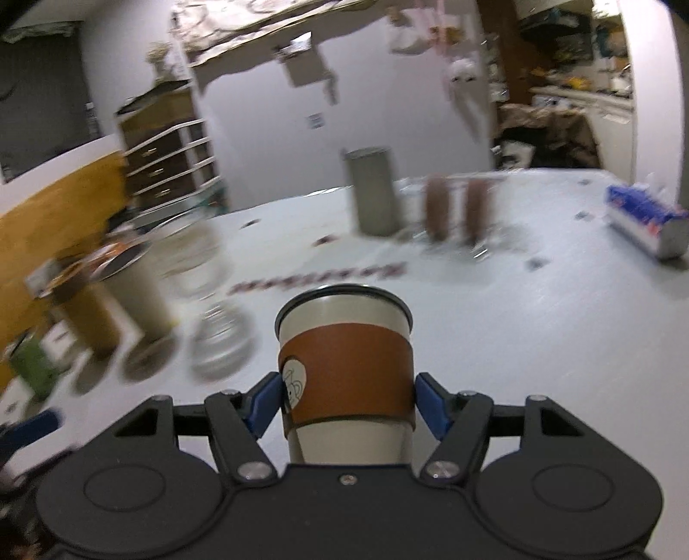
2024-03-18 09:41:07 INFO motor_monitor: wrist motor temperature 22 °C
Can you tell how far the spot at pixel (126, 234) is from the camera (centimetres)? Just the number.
107.0
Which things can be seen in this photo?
There is a cup with a brown sleeve, a grey cylinder, clear glassware, other containers, a blue and white package, a white table and a set of drawers.
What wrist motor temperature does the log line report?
The log line reports a wrist motor temperature of 22 °C.
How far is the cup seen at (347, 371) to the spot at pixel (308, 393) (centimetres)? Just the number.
1.7
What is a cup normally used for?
Holding drinks
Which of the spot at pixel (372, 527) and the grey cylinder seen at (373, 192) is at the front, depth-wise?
spot at pixel (372, 527)
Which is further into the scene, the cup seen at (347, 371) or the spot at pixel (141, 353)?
spot at pixel (141, 353)
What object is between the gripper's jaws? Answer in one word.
Cup
